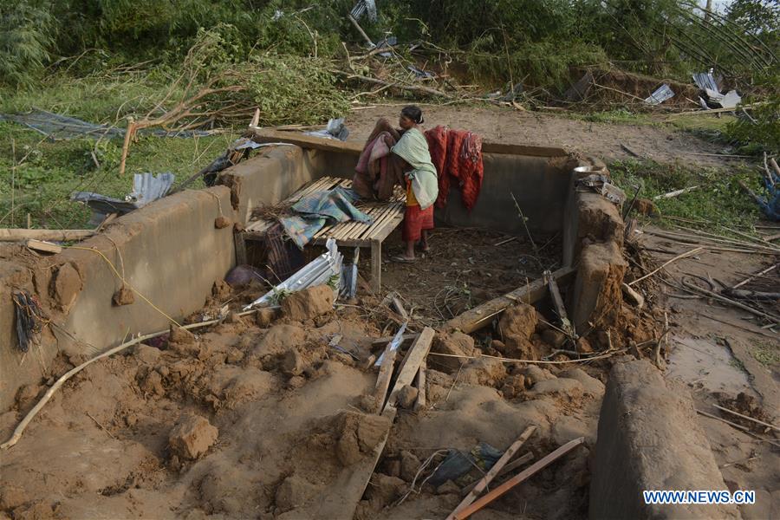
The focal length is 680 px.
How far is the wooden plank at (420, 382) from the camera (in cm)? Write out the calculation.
Opposite edges: (422, 361), (419, 410)
Real span ~ 29.0 cm
Span in the image = sqrt((422 - 419)**2 + (410 - 361)**2) = 49 px
Depth = focal length * real span / span in the image = 680 * 29.0 / 49 = 402.4 cm
